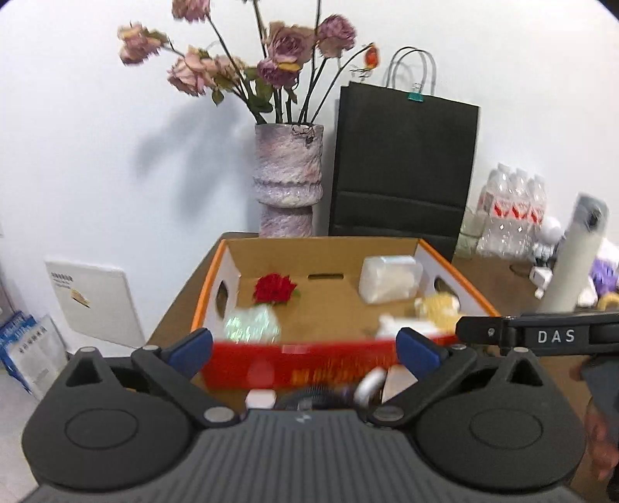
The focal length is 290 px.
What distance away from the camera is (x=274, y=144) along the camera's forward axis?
17.74 inches

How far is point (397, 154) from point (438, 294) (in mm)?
259

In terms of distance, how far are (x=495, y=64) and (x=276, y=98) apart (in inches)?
19.88

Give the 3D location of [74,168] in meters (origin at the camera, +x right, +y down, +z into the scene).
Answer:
(-0.653, -0.259, 0.595)

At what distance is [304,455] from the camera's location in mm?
47

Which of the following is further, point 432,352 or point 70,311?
point 70,311

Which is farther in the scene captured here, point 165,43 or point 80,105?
point 80,105

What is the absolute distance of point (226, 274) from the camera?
0.385 metres

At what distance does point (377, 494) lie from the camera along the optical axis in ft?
0.117

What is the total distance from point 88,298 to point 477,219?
1189mm

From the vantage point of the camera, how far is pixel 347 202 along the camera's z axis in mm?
504

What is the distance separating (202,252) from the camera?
69.2 centimetres

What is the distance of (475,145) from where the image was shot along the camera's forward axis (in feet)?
1.390

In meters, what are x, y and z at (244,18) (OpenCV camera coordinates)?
(-0.127, -0.503, 0.438)

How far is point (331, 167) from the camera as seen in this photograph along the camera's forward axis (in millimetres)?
580

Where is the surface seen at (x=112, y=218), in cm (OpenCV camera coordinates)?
(-52.8, -11.1, 66.2)

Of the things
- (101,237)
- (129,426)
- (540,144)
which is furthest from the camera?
(101,237)

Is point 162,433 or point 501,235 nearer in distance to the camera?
point 162,433

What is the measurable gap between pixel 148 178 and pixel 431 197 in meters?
0.631

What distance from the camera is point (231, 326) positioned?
279mm

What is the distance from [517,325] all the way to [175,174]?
67.9 cm

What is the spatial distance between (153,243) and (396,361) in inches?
26.28

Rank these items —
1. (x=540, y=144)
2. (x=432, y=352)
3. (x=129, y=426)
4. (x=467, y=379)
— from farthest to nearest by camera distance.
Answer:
(x=540, y=144) → (x=432, y=352) → (x=467, y=379) → (x=129, y=426)
